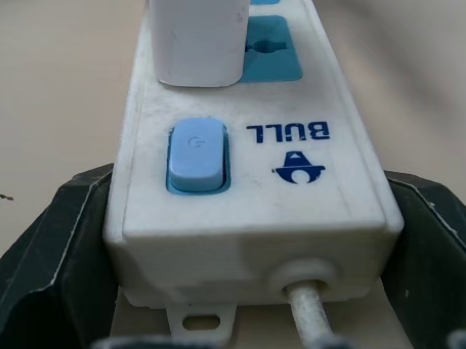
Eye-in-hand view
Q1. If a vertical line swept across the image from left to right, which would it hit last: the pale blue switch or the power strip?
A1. the power strip

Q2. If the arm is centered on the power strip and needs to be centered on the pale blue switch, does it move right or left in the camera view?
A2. left

